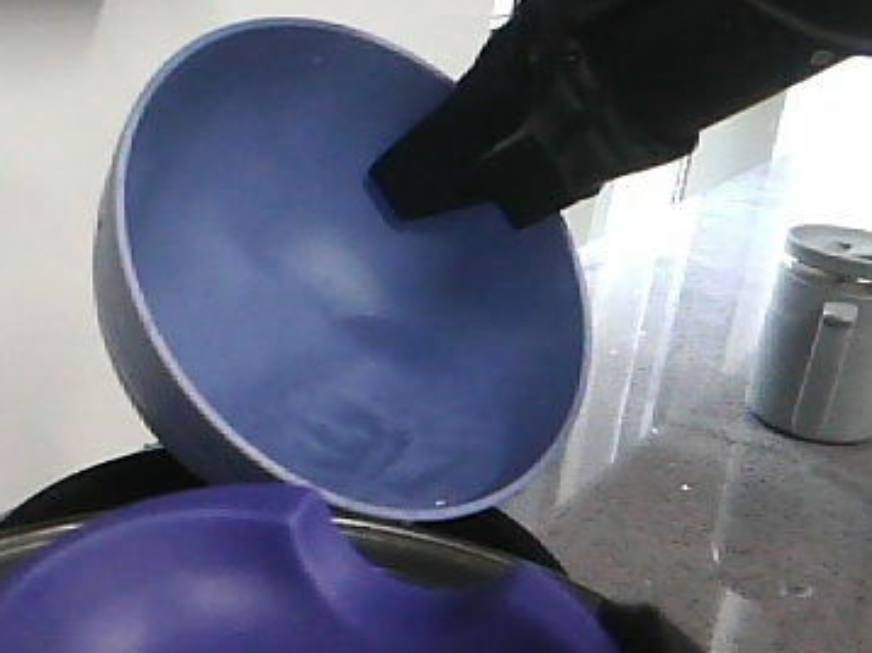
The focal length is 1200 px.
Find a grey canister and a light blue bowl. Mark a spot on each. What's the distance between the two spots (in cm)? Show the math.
Grey canister: pixel (846, 293), depth ≈ 74.5 cm
Light blue bowl: pixel (332, 347), depth ≈ 36.9 cm
Difference across the image ≈ 32.8 cm
Depth difference = 74.5 - 36.9 = 37.6 cm
Total distance = √(difference across the image² + depth difference²) = √(32.8² + 37.6²) = 49.9 cm
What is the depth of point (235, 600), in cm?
10.0
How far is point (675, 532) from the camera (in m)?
0.66
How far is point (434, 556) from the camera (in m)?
0.31
